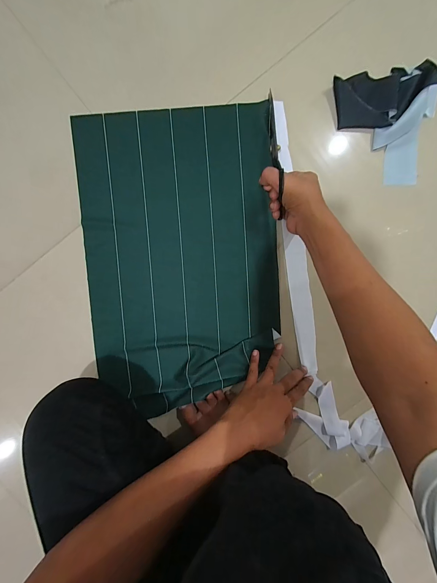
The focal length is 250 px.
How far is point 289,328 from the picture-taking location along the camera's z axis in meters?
0.489

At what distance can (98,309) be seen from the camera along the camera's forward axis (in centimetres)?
48.8

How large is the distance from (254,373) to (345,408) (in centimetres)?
20.2

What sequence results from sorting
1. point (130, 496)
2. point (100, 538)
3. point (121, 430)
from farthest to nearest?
point (121, 430)
point (130, 496)
point (100, 538)

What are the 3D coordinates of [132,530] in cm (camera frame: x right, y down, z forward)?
(-9.6, 26.6, 28.3)

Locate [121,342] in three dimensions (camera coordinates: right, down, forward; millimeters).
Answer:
(-186, 98, 490)

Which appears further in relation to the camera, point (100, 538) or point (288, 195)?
point (288, 195)

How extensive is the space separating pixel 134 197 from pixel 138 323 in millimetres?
236

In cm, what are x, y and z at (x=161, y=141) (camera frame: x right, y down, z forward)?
(-10.3, -27.1, 46.1)

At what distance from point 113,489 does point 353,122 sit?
679 millimetres

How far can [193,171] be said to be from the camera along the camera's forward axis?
46.6cm

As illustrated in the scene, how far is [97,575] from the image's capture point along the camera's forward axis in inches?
10.27

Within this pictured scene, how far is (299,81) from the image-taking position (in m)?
0.449

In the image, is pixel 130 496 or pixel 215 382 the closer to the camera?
pixel 130 496

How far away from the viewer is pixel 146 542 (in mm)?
289

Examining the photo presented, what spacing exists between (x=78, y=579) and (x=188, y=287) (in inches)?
15.10

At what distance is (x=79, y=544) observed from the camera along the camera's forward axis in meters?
0.275

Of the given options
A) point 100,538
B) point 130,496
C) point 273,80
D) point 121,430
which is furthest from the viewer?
point 273,80

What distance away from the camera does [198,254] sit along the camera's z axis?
480 millimetres

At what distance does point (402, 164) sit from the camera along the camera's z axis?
465mm

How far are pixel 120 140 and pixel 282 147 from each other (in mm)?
293

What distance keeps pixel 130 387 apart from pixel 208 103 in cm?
54.5

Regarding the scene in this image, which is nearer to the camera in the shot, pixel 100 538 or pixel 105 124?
pixel 100 538
